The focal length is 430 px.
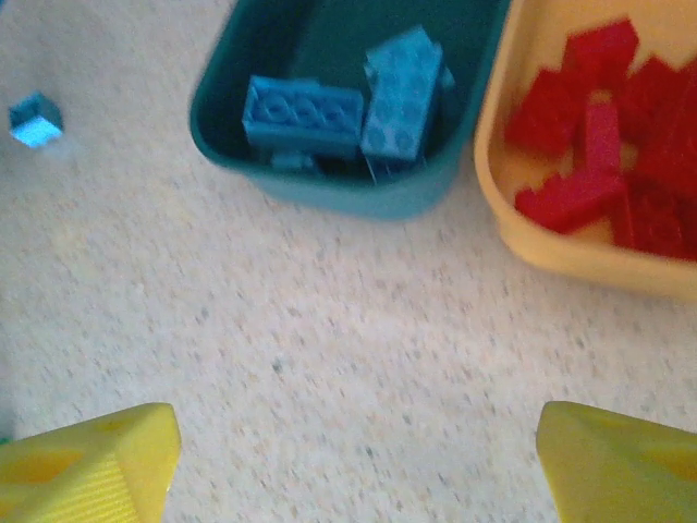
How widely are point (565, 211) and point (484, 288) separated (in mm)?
59

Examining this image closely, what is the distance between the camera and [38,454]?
7.0 centimetres

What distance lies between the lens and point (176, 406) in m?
0.264

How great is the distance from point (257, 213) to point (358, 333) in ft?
0.365

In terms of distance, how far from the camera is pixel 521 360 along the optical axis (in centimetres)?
22.3

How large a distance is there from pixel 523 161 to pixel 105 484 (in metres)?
0.247

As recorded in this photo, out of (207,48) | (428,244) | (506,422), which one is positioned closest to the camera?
(506,422)

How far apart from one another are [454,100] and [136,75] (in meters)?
0.278

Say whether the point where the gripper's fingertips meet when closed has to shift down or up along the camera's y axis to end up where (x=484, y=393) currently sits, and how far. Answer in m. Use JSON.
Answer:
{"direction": "down", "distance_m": 0.032}

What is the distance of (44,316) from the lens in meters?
0.312

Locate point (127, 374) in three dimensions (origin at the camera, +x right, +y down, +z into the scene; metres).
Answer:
(-0.147, 0.072, 0.280)

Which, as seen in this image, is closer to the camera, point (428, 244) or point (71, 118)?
point (428, 244)

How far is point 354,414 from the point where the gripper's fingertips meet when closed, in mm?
151

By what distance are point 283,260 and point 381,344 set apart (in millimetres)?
84

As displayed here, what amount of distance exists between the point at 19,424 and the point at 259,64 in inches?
11.64

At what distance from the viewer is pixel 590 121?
0.217m

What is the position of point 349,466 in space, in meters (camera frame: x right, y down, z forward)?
(-0.001, 0.108, 0.228)

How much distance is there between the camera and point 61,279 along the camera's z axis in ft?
1.047

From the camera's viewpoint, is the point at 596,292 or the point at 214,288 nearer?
the point at 596,292

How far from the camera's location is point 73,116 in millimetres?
373

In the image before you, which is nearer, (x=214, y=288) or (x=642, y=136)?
(x=642, y=136)

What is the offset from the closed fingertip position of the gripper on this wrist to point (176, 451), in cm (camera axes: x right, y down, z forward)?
(-4.0, 0.6, 0.1)

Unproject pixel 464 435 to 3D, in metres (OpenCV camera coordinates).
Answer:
(0.059, 0.087, 0.219)

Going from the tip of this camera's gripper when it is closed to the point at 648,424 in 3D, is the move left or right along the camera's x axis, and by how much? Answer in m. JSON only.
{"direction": "right", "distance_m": 0.053}

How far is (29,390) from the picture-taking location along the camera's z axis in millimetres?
295

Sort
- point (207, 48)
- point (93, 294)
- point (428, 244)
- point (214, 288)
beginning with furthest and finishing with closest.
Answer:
point (207, 48) → point (93, 294) → point (214, 288) → point (428, 244)

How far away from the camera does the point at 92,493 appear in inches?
2.54
